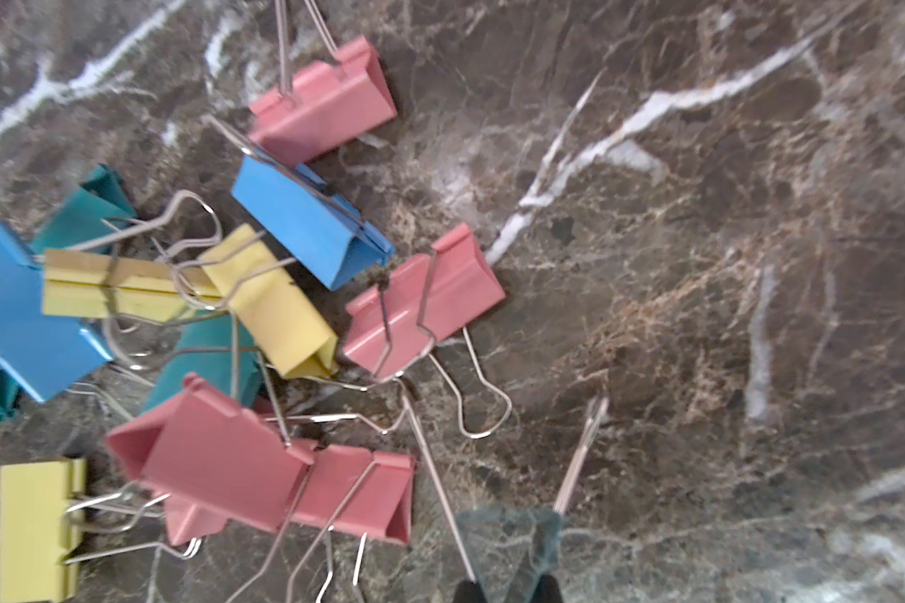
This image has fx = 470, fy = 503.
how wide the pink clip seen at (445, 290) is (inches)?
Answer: 1 inch
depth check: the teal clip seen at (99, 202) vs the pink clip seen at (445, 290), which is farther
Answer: The teal clip
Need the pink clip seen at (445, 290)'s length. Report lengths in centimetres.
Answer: 5 centimetres
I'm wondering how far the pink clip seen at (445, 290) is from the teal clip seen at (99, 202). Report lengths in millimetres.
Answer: 150 millimetres
